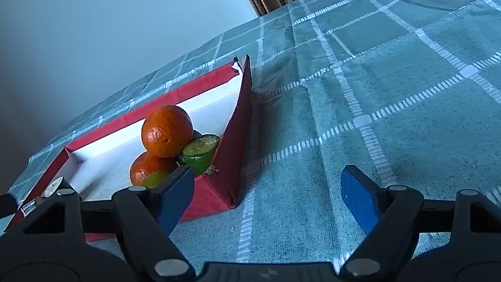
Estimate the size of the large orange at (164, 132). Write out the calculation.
Actual size ~ 4.5 cm
Endpoints: (149, 152), (184, 110)
Size in pixels = sqrt((184 - 149)**2 + (152 - 110)**2) = 55 px
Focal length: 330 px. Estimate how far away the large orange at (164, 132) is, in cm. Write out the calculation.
Depth = focal length * actual size / size in pixels = 330 * 4.5 / 55 = 27.0 cm
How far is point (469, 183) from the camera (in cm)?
14.1
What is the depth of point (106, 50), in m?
0.909
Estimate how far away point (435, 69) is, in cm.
23.7
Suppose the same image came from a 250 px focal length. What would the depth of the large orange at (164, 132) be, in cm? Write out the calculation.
Depth = focal length * actual size / size in pixels = 250 * 4.5 / 55 = 20.5 cm
